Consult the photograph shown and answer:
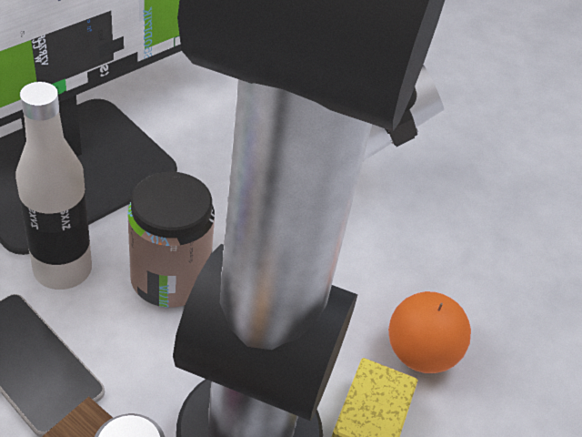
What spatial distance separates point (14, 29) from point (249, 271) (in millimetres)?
409

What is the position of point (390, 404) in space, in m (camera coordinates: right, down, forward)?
(0.091, 0.169, 0.747)

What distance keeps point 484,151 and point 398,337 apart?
0.368 m

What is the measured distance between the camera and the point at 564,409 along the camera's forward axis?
2.662 ft

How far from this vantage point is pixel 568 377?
0.838 m

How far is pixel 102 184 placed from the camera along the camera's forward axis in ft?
3.041

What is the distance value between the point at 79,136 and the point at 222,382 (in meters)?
0.445

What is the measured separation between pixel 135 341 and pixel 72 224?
131mm

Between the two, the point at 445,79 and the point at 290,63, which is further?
the point at 445,79

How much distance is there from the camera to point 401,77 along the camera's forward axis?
1.160 feet

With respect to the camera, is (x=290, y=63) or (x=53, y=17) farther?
(x=53, y=17)

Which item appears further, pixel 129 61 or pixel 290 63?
pixel 129 61

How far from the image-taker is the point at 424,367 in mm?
785

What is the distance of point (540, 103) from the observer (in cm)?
114.3

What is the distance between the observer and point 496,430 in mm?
786

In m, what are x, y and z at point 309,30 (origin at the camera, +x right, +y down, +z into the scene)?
(0.008, -0.082, 0.356)

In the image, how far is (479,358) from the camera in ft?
2.757
